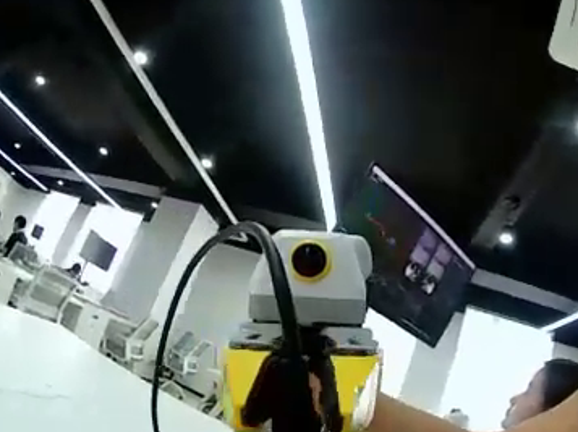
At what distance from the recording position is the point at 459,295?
3.834 ft

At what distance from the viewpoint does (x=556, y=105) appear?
5.850 ft

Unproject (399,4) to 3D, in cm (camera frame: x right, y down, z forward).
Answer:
(67.6, -137.5, 179.0)

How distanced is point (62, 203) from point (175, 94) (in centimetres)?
483.0

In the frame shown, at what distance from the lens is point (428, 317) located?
1.122 metres

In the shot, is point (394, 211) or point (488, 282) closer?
point (394, 211)

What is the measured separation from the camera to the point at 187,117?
369.2 centimetres

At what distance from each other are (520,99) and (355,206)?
6.284ft

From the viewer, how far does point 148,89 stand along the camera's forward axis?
9.496ft

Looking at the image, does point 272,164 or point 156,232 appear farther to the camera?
point 156,232

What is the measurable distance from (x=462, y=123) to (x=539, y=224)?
1.507 meters

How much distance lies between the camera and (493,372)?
4000 millimetres

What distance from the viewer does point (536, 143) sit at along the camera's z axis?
2132mm

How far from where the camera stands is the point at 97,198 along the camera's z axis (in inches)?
248.90

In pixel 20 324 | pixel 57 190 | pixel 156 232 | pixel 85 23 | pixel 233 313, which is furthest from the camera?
pixel 57 190

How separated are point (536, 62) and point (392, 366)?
4120mm

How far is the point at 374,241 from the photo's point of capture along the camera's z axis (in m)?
1.011

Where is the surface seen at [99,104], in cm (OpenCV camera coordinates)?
(-237.9, -151.7, 373.6)

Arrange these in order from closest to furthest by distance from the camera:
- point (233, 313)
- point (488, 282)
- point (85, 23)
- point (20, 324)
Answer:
point (20, 324) < point (85, 23) < point (488, 282) < point (233, 313)

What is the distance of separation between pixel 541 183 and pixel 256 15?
2719 millimetres

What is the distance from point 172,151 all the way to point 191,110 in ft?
2.886

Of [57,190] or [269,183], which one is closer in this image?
[269,183]

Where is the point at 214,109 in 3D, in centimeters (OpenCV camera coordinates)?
(-76.9, -113.9, 342.6)
